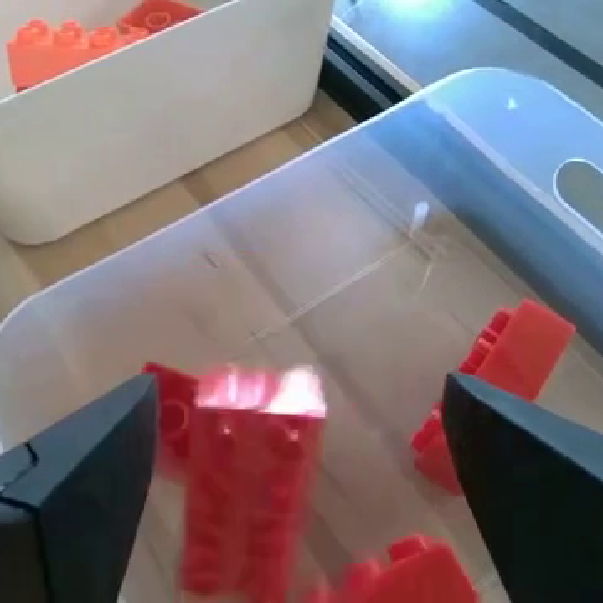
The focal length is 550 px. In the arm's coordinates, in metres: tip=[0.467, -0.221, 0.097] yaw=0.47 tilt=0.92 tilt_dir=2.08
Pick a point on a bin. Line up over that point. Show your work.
Bin: pixel (381, 218)
Spot straight below the gripper: (300, 504)
Offset right in the picture ≈ 0.043 m
Offset up in the picture ≈ 0.126 m
Picture right, in the arm's axes = (cos(yaw), sin(yaw)) = (cos(0.47), sin(0.47)) = (0.892, 0.453)
Picture up, in the arm's axes = (-sin(yaw), cos(yaw)) = (-0.453, 0.892)
Move = offset right * picture right + offset up * picture up = 0.043 * (0.892, 0.453) + 0.126 * (-0.453, 0.892) = (-0.019, 0.132) m
Target = tip + move = (0.467, -0.221) + (-0.019, 0.132) = (0.448, -0.089) m
Length of the move = sqrt((-0.019)^2 + 0.132^2) = 0.133 m
Lined up already (within 0.02 m)? 0.133 >= 0.02, so no
